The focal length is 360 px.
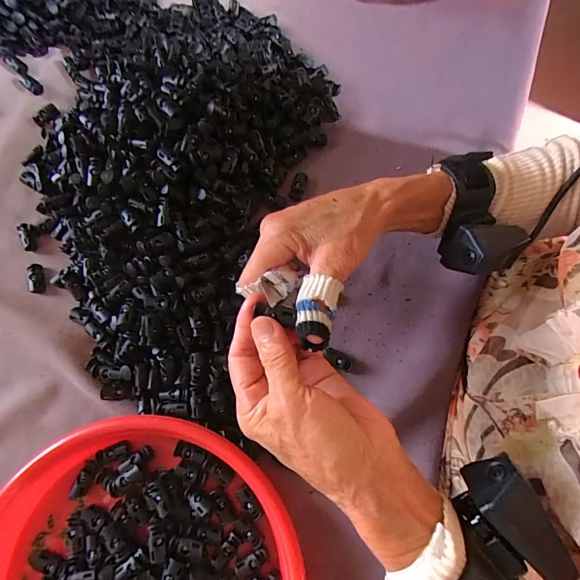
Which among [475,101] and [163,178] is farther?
[475,101]

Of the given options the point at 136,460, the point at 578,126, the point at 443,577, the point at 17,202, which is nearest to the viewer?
the point at 443,577

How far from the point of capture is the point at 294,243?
22.2cm

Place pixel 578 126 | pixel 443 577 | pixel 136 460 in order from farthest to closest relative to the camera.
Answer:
pixel 578 126 > pixel 136 460 > pixel 443 577

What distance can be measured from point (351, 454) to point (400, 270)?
0.685 feet

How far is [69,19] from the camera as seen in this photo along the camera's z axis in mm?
392

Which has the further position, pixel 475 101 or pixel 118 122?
pixel 475 101

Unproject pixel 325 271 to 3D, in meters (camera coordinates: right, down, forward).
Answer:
(0.022, -0.011, 0.215)

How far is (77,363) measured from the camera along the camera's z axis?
1.045ft

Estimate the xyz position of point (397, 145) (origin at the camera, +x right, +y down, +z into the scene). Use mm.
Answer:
(115, -155, 379)

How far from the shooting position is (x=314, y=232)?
22.1 cm

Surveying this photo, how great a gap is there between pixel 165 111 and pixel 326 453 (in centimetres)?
30.6

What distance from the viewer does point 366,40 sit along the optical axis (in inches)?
15.93

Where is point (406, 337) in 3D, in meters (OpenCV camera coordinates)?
(0.108, 0.044, 0.331)

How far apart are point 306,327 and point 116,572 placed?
0.250 meters

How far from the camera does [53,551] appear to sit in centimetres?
28.8

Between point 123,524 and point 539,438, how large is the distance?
321 mm

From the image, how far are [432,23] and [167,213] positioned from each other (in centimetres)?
38.9

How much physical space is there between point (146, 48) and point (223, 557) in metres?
0.476

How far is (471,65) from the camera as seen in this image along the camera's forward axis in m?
0.404

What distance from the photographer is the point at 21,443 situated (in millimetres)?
310

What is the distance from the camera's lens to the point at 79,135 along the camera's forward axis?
0.339m

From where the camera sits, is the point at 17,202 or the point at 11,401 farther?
the point at 17,202
